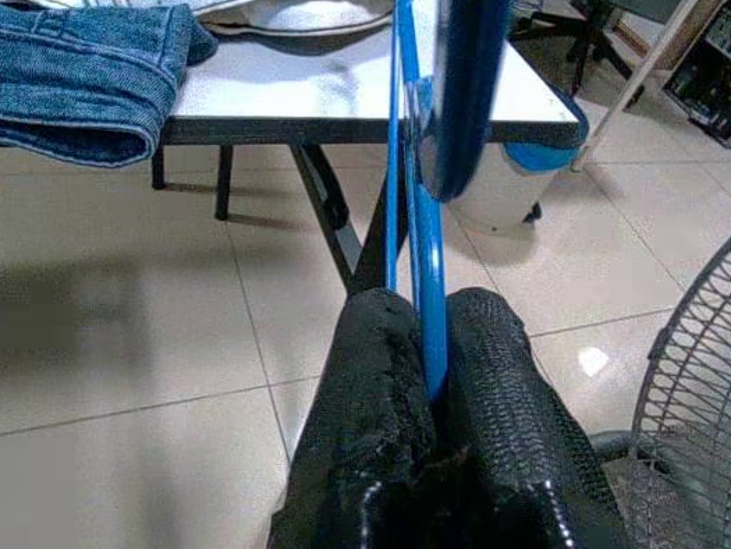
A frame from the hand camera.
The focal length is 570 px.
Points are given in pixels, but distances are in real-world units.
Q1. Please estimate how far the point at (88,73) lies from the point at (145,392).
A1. approximately 75.8 centimetres

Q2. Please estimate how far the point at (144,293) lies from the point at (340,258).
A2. approximately 58.0 centimetres

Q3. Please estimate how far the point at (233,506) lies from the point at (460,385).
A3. approximately 85.1 centimetres

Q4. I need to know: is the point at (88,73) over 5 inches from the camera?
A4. yep

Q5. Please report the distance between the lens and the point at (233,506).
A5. approximately 82.6 centimetres

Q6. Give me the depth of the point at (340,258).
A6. approximately 55.6 centimetres

